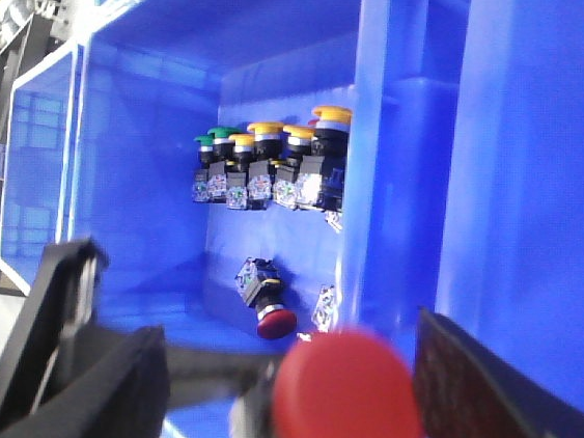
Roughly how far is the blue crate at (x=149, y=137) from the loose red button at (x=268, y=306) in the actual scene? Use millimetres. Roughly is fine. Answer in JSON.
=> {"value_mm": 247}
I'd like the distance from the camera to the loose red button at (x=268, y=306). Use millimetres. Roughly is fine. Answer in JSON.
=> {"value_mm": 458}
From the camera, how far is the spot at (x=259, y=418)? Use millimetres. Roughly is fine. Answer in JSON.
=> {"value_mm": 131}
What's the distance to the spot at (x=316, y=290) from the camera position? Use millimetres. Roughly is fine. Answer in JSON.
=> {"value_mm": 439}
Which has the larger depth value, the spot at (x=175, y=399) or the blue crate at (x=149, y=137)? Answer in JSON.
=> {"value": "blue crate at (x=149, y=137)"}
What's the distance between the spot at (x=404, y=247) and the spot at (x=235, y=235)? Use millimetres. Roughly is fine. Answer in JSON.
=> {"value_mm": 374}
